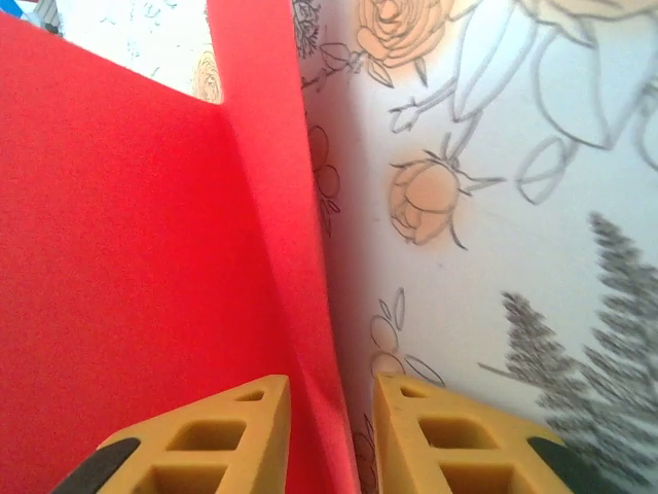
Q1. Need to know if point (407, 359) is further from the camera than point (555, 170). Reply YES or NO.
A1. YES.

Q2. Need to know if point (152, 60) is further from the camera than point (559, 448). Reply YES or NO.
A2. YES.

Q3. Need to know if point (253, 454) is further from the camera than point (379, 384). Reply YES or NO.
A3. NO.

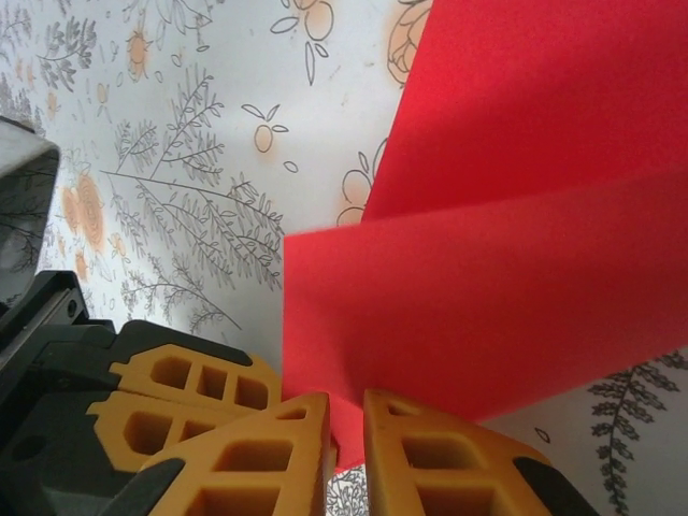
Q4. Need to know if point (432, 28) is further from the camera than point (268, 183). Reply YES or NO.
A4. NO.

Q5. Need to know if point (237, 330) is further from the camera than point (455, 172). Reply YES or NO.
A5. YES.

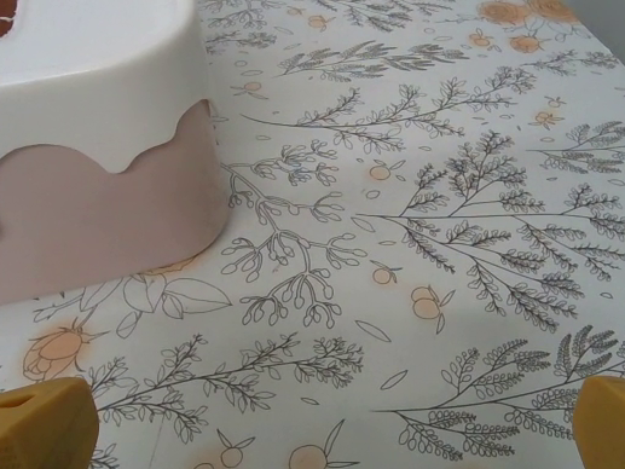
Q6. Need to know if point (547, 268) is further from the camera than point (322, 432). Reply YES or NO.
A6. YES.

Q7. Need to know if point (606, 339) is further from the camera than point (194, 127). Reply YES or NO.
A7. YES.

